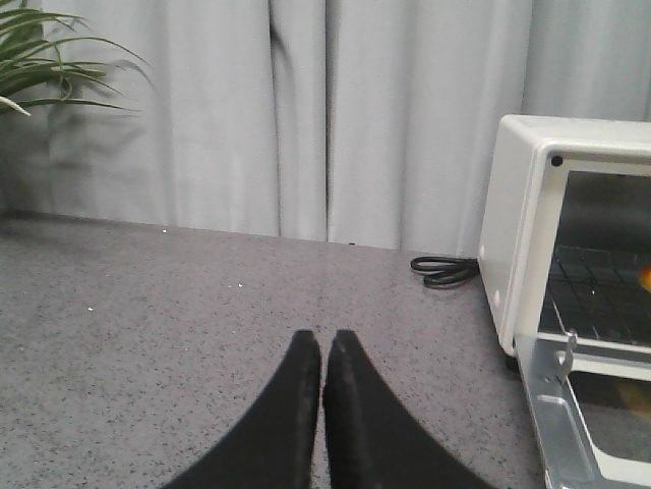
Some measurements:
Checking: how far is the spot at (249,93) from my camera right now?
It's roughly 0.680 m from the lens.
How far back from the lens is the spot at (7,365)?
It's roughly 0.420 m from the lens.
Guess how far the spot at (383,124) is from the lens.
It's about 0.663 m away.
Could you tell me how far apart the spot at (249,93) and the spot at (383,124) really are?
About 0.186 m.
Which is more close to camera, the spot at (285,118) or the spot at (11,413)?
The spot at (11,413) is closer.
Based on this photo, what's the distance between the spot at (48,396) and the spot at (523,286)?
About 0.373 m apart.
Camera distance of the spot at (48,396)?
The spot at (48,396) sits about 0.383 m away.
the depth at the spot at (523,286)?
Looks like 0.392 m.
